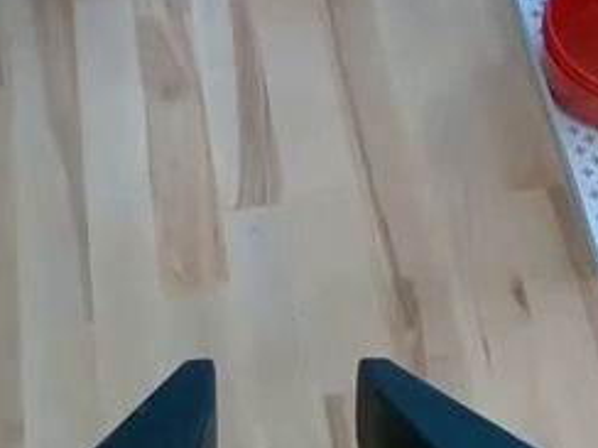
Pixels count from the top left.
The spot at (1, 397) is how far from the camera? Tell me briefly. From the viewpoint of this photo, the spot at (1, 397) is 46.2 centimetres away.
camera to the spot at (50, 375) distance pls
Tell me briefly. The range from the camera to the spot at (50, 375) is 46.8 centimetres.
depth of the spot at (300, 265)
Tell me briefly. The spot at (300, 265) appears at a camera distance of 50.1 centimetres.
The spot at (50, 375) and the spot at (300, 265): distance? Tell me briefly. The distance separating the spot at (50, 375) and the spot at (300, 265) is roughly 16.7 centimetres.
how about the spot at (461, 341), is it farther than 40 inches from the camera no
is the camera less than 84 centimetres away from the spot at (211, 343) yes
